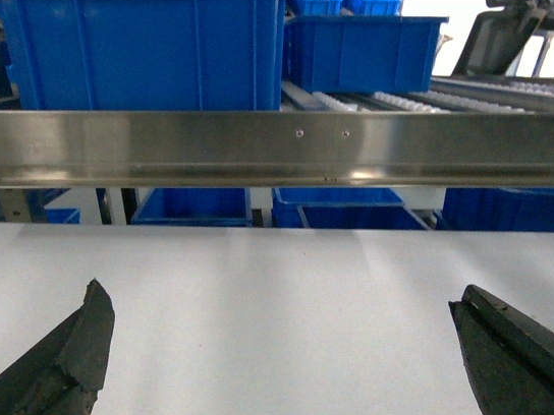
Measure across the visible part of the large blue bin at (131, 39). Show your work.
Real span ≈ 33.0 cm
Edges: (7, 39), (282, 39)
Apparent span = 282 - 7 = 275 px
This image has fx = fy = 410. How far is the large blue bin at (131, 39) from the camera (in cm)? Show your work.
Distance from the camera = focal length · real span / apparent span = 410 · 33.0 / 275 = 49.2 cm
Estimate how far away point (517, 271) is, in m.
0.543
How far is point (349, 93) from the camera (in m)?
1.034
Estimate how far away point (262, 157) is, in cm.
53.4
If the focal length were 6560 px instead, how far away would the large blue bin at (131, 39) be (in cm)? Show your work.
Distance from the camera = focal length · real span / apparent span = 6560 · 33.0 / 275 = 787.2 cm
